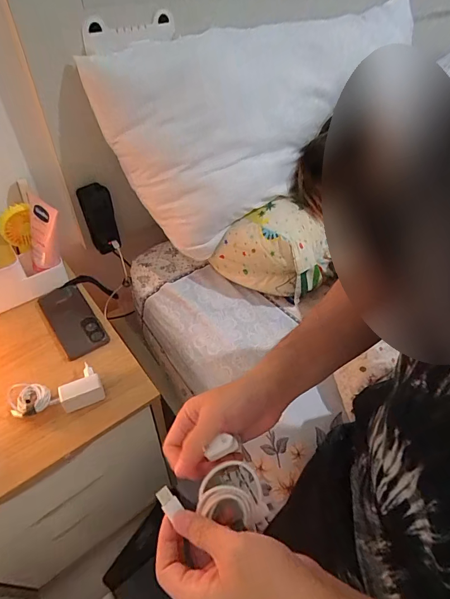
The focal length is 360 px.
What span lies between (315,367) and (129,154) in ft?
1.571

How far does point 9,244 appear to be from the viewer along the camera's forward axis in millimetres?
671

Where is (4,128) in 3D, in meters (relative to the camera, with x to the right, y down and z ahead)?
(-0.382, -0.297, 0.631)

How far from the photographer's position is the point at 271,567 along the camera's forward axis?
0.268 m

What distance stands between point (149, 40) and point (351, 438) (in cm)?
69.0

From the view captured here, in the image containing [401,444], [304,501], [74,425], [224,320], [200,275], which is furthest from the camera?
[200,275]

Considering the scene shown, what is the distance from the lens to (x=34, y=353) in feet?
2.079

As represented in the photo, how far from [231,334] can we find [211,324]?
44mm

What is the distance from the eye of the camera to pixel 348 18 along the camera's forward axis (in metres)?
0.759

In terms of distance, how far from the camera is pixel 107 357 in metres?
0.628

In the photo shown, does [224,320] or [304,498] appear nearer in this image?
[304,498]

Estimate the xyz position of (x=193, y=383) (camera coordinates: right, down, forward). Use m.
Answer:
(-0.060, 0.161, 0.695)

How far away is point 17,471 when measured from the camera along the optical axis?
0.507 meters

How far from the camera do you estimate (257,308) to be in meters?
0.731

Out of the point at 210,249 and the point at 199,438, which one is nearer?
the point at 199,438

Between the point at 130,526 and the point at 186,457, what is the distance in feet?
2.407

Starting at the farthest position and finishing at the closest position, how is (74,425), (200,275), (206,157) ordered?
(200,275) → (206,157) → (74,425)

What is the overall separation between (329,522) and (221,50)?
0.761 m

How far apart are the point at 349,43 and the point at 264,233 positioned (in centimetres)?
47.4

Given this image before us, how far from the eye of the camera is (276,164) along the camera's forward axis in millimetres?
683

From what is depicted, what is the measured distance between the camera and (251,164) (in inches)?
25.71

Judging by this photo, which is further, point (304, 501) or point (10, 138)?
point (10, 138)

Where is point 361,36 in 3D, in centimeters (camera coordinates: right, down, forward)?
(29.6, -57.1, 78.9)
